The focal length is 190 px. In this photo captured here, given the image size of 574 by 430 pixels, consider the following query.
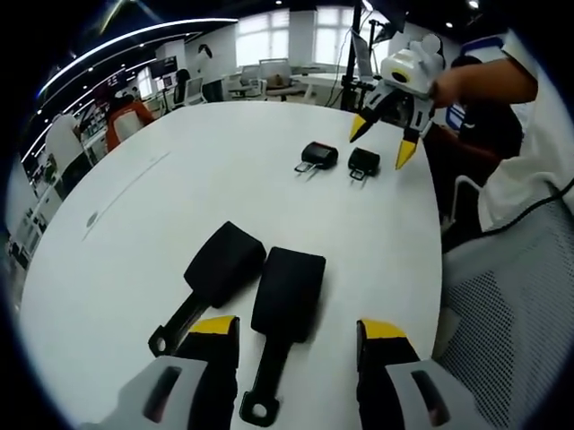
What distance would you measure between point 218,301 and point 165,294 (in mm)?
66

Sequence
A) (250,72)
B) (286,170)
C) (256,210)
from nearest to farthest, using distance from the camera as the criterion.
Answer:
(256,210) → (286,170) → (250,72)

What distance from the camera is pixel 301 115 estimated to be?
0.449 metres

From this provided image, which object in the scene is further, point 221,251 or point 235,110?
point 235,110

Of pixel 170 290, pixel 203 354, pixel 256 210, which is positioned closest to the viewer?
pixel 203 354

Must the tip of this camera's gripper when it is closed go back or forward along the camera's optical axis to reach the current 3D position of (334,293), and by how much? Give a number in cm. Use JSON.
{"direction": "forward", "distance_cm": 4.5}

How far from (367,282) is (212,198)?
212 millimetres

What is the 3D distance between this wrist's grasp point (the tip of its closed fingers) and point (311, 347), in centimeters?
4.1

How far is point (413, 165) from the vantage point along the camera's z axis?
1.023 ft

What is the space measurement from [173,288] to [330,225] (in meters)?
0.181

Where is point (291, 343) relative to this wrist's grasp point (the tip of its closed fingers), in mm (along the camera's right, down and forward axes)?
(-7, 32, 15)

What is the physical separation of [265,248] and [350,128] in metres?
0.379

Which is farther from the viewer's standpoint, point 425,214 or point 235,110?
point 235,110

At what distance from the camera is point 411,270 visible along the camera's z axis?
17.3cm

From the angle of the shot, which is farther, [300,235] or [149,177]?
[149,177]

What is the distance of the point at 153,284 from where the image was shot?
0.153m

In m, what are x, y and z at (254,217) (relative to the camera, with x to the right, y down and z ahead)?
(-0.047, -0.013, 0.214)

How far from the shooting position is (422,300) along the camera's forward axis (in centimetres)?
15.2

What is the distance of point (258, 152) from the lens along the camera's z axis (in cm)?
30.6

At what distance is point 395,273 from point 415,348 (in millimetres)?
81

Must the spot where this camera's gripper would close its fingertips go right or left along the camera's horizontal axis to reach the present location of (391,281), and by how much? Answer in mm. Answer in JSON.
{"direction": "right", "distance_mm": 92}

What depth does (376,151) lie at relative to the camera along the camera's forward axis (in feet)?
1.083

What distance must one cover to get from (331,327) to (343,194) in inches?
6.50

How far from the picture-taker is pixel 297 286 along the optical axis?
5.37 inches

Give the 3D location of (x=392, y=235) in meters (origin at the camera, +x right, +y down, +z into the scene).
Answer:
(0.114, 0.008, 0.202)

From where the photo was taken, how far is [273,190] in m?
0.244

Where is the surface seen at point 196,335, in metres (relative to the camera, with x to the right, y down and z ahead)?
(-0.049, 0.053, 0.074)
